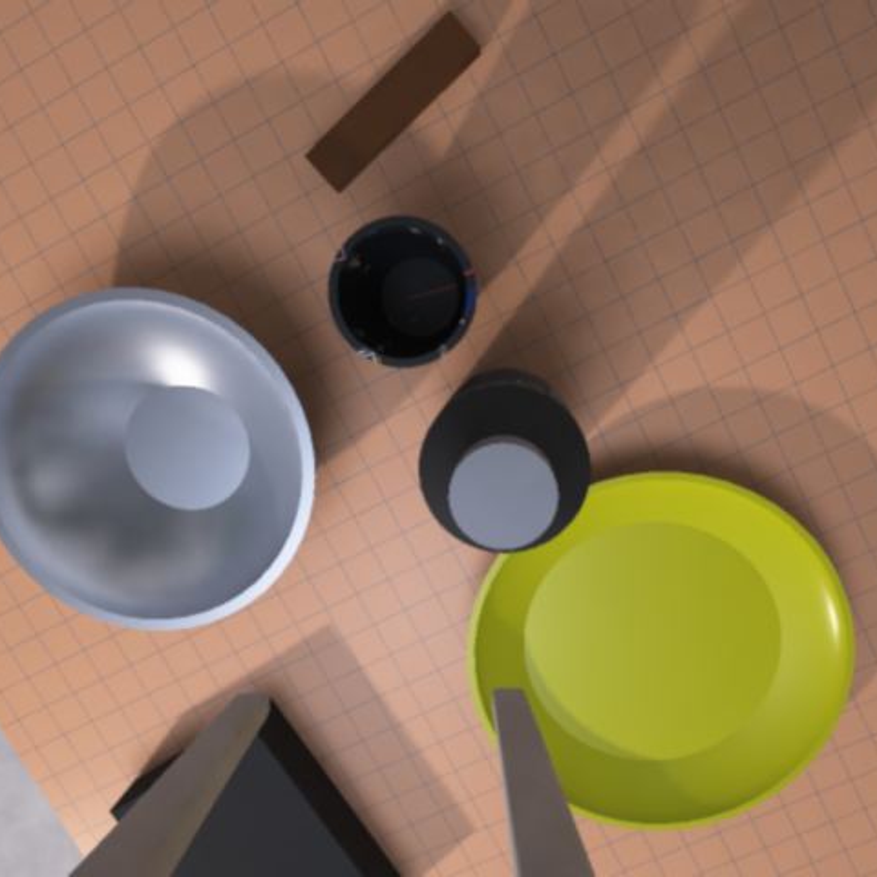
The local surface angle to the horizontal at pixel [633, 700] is 0°.
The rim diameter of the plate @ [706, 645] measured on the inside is 155 millimeters.
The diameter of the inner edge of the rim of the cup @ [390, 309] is 45 millimeters.
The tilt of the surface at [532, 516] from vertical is 90°.
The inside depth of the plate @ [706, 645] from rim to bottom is 14 millimeters.
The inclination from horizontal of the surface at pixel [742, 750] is 27°.
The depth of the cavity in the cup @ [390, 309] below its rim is 49 millimeters.
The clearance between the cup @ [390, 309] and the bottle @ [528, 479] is 14 millimeters.
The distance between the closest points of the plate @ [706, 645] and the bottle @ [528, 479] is 5 millimeters.
